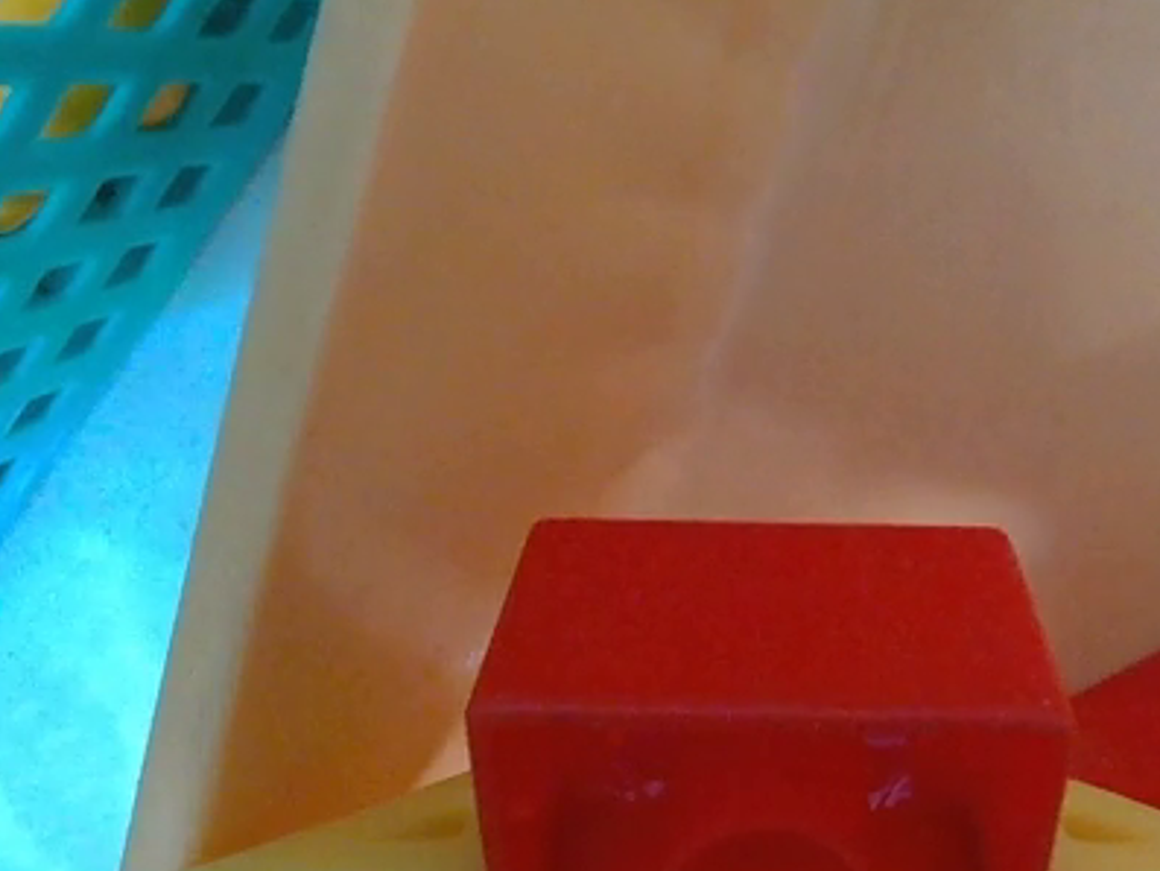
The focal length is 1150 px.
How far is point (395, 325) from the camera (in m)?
0.07
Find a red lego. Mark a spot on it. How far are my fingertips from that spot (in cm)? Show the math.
Where the fingertips would meet: at (764, 823), depth ~ 9.4 cm
Red lego: at (769, 746), depth ~ 6.0 cm
Ahead = object depth - fingertip depth = 6.0 - 9.4 = -3.4 cm
Right of the fingertips ~ 0.0 cm
Down from the fingertips ~ -1.7 cm
Total distance = sqrt(ahead**2 + right**2 + down**2) = sqrt((-3.4)**2 + 0.0**2 + (-1.7)**2) = 3.8 cm
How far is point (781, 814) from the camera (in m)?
0.06
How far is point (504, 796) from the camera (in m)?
0.06
